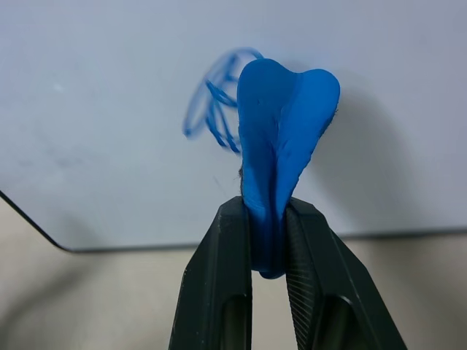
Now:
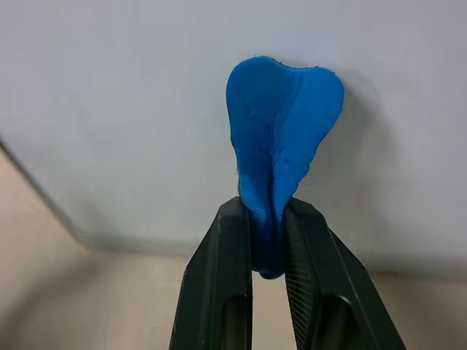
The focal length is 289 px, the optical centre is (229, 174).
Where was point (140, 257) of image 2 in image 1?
[113, 262]
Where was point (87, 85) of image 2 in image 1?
[51, 120]
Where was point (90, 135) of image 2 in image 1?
[58, 159]
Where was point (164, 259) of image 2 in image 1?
[134, 261]
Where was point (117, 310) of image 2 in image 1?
[95, 308]
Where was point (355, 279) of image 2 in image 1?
on the gripper
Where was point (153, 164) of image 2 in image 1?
[112, 178]
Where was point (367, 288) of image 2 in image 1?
on the gripper
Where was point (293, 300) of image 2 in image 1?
on the gripper
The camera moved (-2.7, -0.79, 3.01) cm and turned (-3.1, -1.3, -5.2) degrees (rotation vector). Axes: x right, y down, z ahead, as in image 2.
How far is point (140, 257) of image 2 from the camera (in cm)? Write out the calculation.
Match in image 1: (113, 262)
Lens distortion: small
Corrected for the turn = (113, 262) rotated by (3.1, 1.3, 5.2) degrees = (115, 234)
Shift in x = 115 - 140 = -25 px
Pixels from centre = 115 - 229 = -114 px
Depth = (focal length * move right - pixels from centre * move ahead) / shift = (289 * (-2.7) - (-114) * 3.01) / (-25) = (-780.3 - (-343.14)) / (-25) = -437.16 / (-25) = 17.5 cm
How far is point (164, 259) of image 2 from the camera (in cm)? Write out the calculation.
Match in image 1: (134, 261)
Lens distortion: small
Corrected for the turn = (134, 261) rotated by (3.1, 1.3, 5.2) degrees = (136, 235)
Shift in x = 136 - 164 = -28 px
Pixels from centre = 136 - 229 = -93 px
Depth = (focal length * move right - pixels from centre * move ahead) / shift = (289 * (-2.7) - (-93) * 3.01) / (-28) = (-780.3 - (-279.93)) / (-28) = -500.37 / (-28) = 17.9 cm
